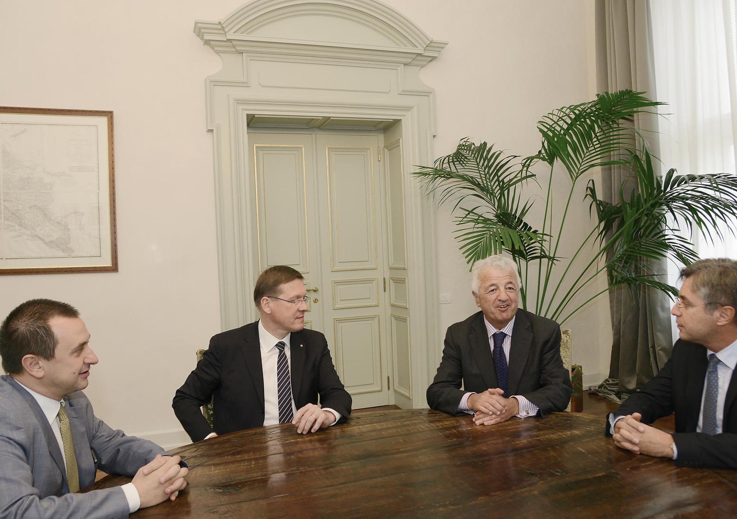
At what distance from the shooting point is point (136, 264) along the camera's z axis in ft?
14.7

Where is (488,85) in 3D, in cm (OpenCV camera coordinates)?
(111, -161, 548)

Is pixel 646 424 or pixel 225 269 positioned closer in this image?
pixel 646 424

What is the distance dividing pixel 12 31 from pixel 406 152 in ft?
10.1

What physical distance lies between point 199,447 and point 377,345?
358cm

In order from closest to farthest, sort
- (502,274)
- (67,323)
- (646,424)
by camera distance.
(67,323) → (646,424) → (502,274)

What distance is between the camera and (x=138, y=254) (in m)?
4.48

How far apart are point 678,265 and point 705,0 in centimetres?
213

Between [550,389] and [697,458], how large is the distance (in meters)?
0.84

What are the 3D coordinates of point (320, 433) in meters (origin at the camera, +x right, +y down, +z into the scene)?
(-0.18, 0.65, 2.17)

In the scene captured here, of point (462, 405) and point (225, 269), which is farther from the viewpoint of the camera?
point (225, 269)

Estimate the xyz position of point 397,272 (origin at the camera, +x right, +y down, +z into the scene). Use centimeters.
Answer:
(27, 12, 545)

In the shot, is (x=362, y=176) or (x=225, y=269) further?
(x=362, y=176)

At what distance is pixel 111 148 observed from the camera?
14.4ft

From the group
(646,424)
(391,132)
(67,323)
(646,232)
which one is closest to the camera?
(67,323)

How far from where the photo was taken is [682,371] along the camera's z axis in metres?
2.16

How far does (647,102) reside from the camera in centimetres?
419

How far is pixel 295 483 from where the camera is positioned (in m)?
1.66

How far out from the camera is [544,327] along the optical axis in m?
2.73

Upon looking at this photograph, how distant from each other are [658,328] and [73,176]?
485 centimetres

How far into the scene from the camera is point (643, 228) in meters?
4.48

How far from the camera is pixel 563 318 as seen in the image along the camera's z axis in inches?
227

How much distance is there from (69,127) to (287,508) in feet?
12.4
